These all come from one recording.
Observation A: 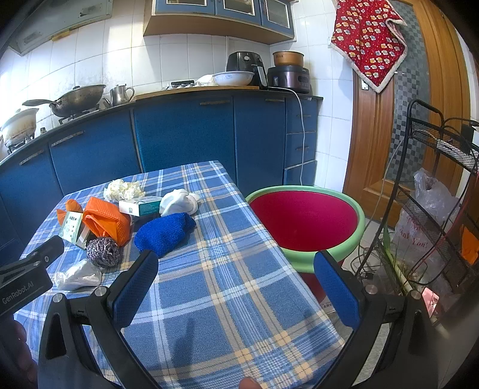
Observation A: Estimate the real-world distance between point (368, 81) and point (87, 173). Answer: 149.1 cm
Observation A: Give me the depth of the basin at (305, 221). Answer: 45.6 cm
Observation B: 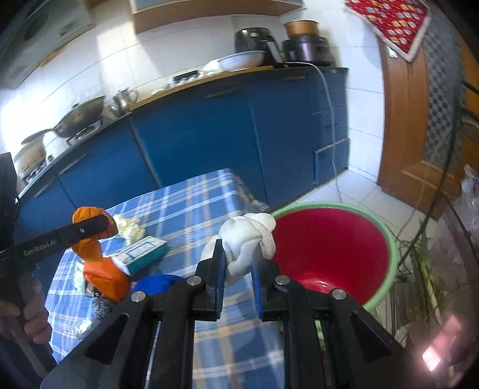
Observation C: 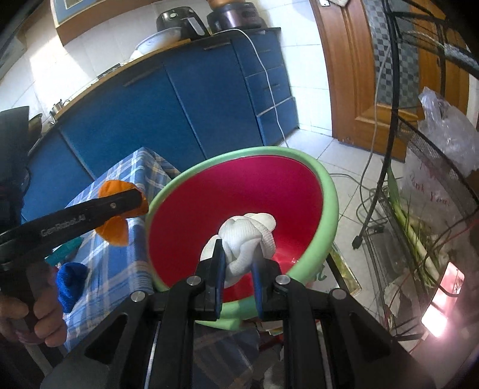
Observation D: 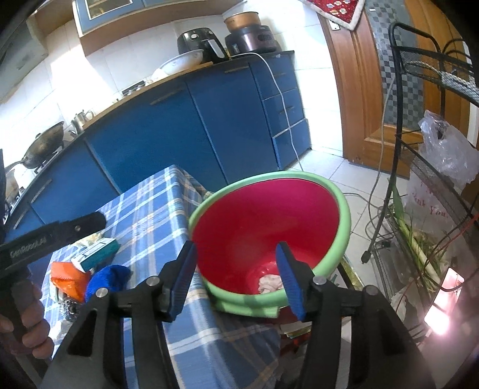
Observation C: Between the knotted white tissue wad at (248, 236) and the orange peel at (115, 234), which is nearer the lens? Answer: The knotted white tissue wad
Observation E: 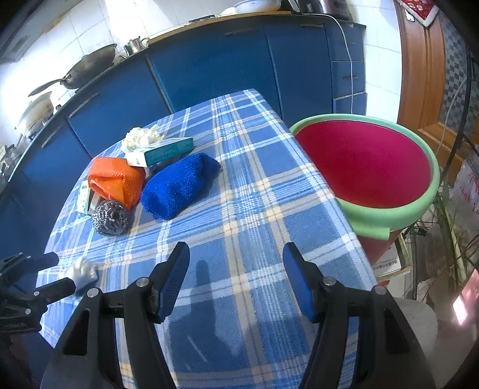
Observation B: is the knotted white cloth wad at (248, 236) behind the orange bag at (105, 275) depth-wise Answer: No
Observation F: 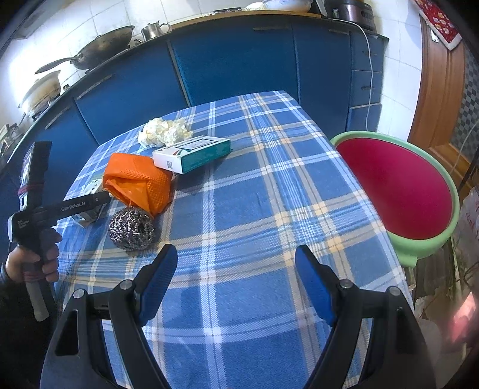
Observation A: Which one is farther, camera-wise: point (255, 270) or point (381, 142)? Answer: Point (381, 142)
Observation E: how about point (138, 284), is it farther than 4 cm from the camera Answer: Yes
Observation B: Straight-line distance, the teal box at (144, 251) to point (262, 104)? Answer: 73.8 cm
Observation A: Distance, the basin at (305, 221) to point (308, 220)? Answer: 0.9 cm
